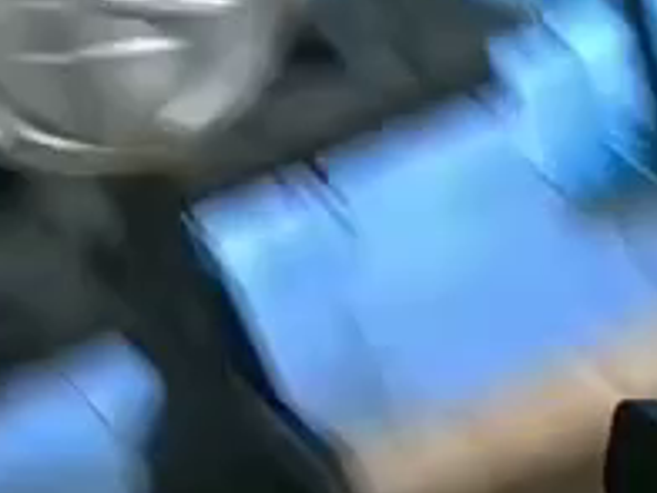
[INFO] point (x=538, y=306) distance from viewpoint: 2491 mm
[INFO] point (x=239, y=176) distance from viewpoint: 936 mm
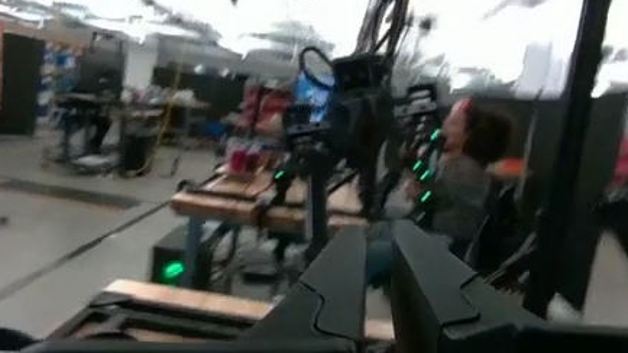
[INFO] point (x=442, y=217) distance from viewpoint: 2099 mm
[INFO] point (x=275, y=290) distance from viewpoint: 2852 mm
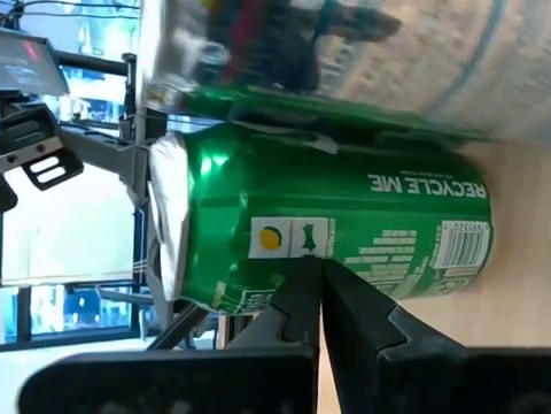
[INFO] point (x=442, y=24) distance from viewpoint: 72 mm
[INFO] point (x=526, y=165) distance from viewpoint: 137 mm
